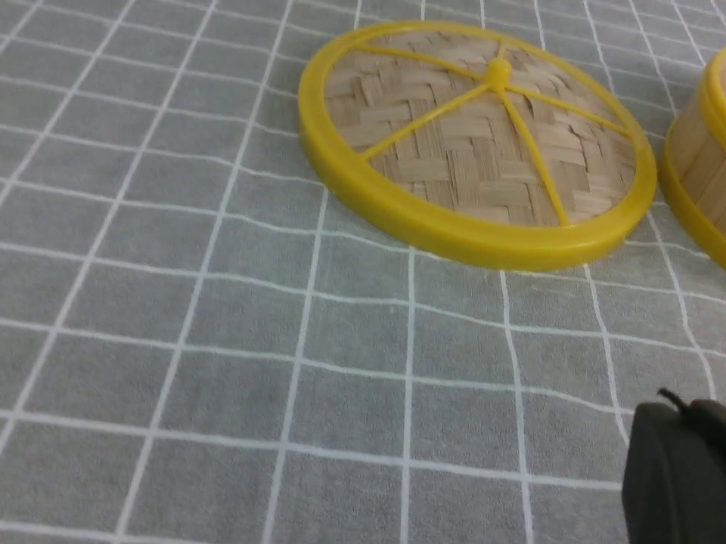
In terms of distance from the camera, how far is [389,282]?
0.319m

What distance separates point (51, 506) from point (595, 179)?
0.301 m

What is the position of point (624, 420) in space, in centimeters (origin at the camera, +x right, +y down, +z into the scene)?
(11.3, 6.5, 28.9)

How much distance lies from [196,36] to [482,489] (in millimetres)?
327

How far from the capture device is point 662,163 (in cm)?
42.4

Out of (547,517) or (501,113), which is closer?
(547,517)

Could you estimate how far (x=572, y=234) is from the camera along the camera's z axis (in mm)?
346

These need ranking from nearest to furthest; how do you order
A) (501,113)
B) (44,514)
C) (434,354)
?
(44,514) → (434,354) → (501,113)

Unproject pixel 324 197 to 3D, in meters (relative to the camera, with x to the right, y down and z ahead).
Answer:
(-0.020, -0.038, 0.354)

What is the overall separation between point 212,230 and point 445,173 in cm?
12.0

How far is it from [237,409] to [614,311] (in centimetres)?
19.0

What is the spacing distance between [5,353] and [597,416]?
0.768 feet

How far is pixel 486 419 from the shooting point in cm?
27.6

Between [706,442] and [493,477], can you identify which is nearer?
[706,442]

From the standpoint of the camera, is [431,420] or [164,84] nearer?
[431,420]

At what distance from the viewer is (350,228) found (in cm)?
34.1

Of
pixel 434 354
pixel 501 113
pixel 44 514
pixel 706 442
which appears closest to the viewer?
pixel 706 442

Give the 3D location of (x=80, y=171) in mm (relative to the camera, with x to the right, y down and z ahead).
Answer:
(-132, -47, 334)

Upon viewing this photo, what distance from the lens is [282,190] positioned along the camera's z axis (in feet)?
1.157

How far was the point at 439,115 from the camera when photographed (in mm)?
371

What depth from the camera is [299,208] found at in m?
0.345

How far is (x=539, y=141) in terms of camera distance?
0.374 m

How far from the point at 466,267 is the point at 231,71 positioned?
191 mm
